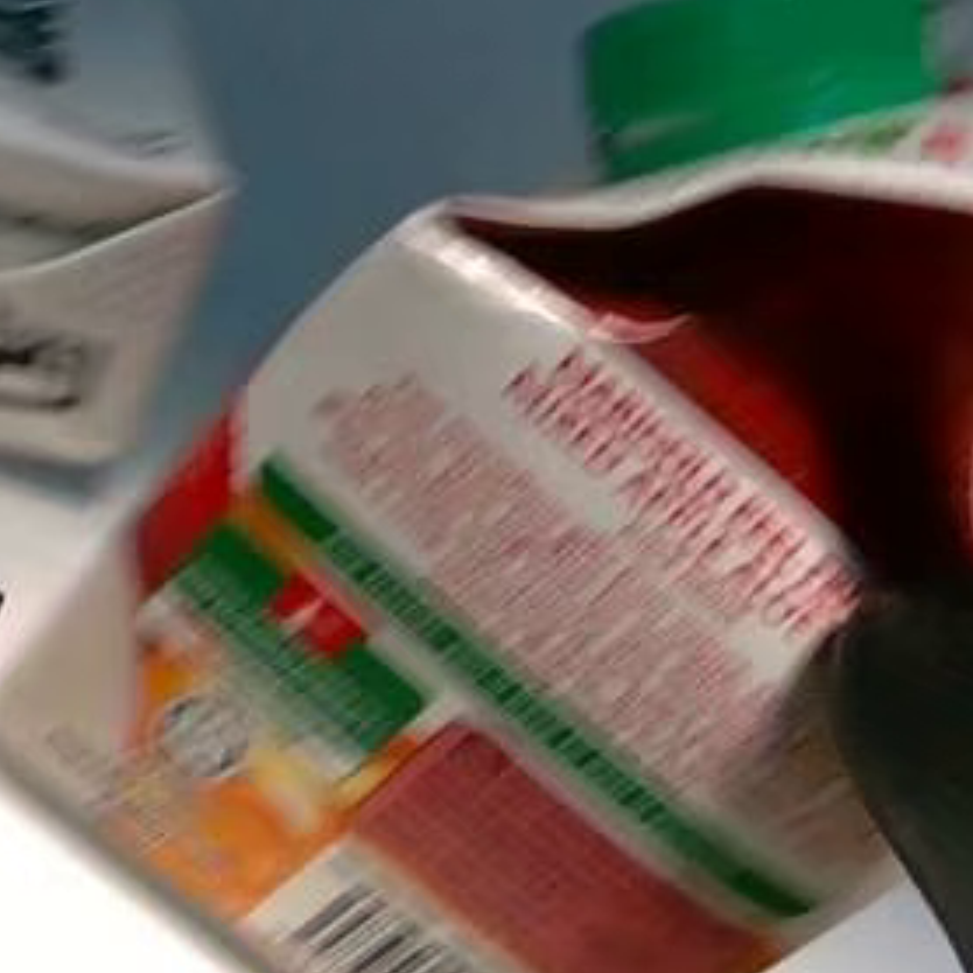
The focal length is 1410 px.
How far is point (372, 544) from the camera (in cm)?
11.2
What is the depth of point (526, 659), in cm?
11.1
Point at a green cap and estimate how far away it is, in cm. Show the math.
Position in the image: (719, 68)
Edge pixels: (590, 100), (929, 15)
Apparent size = √((929 − 590)² + (100 − 15)²) = 349 px
True size ≈ 2.5 cm
Distance = focal length × true size ÷ apparent size = 1410 × 2.5 ÷ 349 = 10.1 cm
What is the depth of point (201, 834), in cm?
12.9
